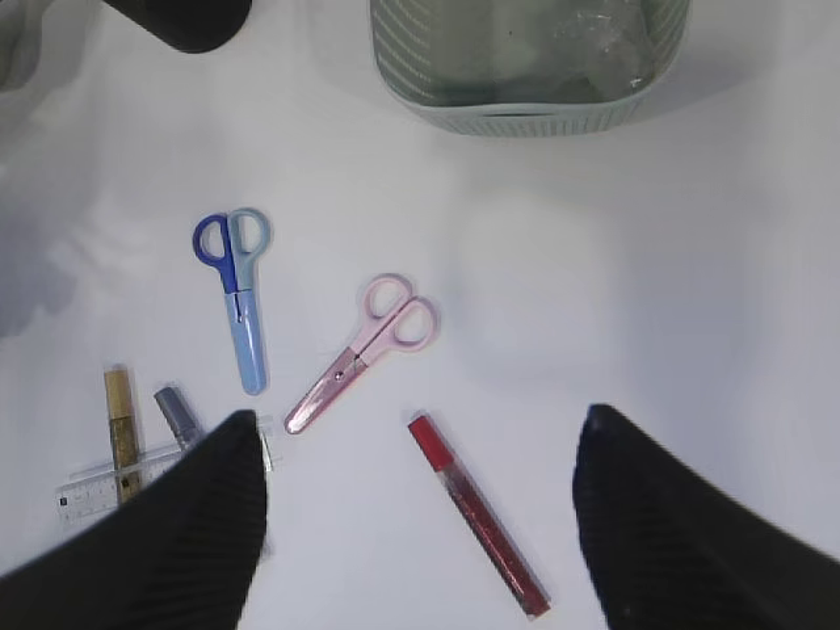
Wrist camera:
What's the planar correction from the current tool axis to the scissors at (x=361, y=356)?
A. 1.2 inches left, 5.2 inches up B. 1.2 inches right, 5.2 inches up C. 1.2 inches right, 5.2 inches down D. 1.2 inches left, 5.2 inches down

D.

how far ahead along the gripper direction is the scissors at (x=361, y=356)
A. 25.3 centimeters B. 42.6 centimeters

A.

